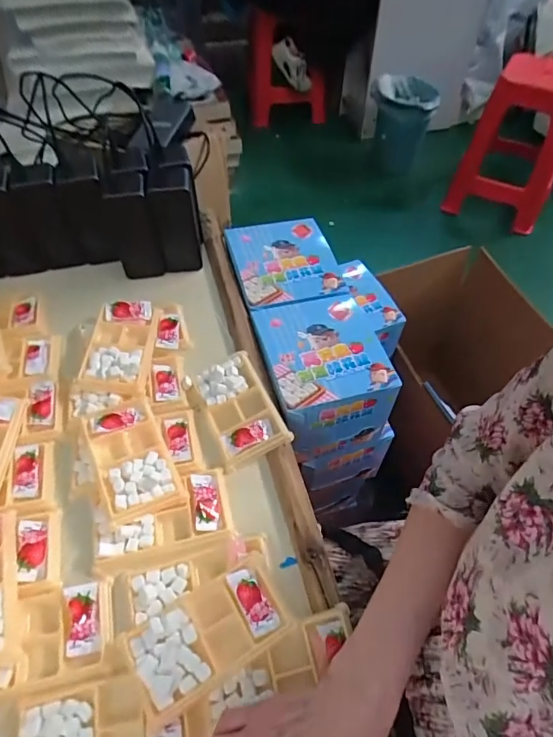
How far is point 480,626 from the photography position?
25.2 cm

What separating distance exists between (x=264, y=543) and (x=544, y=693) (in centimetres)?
27.5

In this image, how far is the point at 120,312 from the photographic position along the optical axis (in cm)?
59.5

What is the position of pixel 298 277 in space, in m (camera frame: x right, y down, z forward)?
(0.032, -0.127, 0.656)

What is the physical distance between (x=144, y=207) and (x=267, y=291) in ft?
0.615

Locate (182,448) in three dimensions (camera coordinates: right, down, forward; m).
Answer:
(-0.102, 0.087, 0.499)

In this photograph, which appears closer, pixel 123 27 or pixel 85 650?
pixel 85 650

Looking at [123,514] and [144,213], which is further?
[144,213]

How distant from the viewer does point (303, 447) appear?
59.8 cm

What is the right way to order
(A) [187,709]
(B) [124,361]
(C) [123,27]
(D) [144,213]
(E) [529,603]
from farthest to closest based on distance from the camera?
(C) [123,27], (D) [144,213], (B) [124,361], (A) [187,709], (E) [529,603]

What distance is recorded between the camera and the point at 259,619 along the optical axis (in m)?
0.383

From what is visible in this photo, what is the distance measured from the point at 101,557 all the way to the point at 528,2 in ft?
7.357

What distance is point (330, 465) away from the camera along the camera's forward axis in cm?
66.6

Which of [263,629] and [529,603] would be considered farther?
[263,629]

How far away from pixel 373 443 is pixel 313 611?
28.8cm

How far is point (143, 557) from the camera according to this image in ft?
1.425

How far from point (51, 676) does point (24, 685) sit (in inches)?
0.76

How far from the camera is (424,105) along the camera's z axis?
1736 millimetres

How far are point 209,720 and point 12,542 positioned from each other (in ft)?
0.775

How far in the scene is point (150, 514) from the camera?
0.454 m

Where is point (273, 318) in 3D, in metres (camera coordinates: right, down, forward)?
(-0.003, -0.065, 0.608)

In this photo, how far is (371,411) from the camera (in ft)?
1.896

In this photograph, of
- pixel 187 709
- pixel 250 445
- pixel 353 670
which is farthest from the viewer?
pixel 250 445
